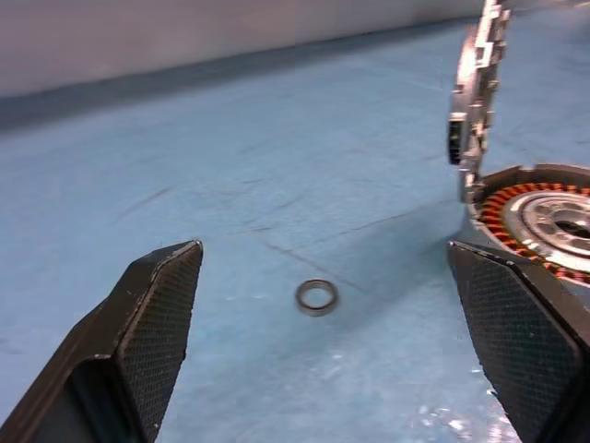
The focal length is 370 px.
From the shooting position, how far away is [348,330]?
0.544 feet

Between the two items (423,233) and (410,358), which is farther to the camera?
(423,233)

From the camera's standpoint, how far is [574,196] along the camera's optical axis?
0.601 ft

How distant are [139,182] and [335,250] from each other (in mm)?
170

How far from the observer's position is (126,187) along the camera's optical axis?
0.278 metres

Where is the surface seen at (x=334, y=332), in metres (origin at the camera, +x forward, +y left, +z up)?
(0.166, -0.018, -0.049)

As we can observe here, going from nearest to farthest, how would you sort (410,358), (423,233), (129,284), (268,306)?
1. (129,284)
2. (410,358)
3. (268,306)
4. (423,233)

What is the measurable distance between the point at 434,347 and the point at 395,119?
0.251 metres

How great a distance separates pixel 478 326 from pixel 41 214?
0.283m

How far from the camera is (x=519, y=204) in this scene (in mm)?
180

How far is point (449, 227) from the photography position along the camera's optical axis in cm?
21.5

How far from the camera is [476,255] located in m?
0.090

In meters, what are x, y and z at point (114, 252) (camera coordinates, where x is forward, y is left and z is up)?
(0.220, 0.109, -0.016)

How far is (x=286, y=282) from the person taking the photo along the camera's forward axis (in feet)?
0.626

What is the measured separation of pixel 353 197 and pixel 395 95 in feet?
0.704

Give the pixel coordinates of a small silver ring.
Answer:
(315,296)

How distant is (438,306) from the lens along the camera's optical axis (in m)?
0.172

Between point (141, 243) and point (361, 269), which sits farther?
point (141, 243)
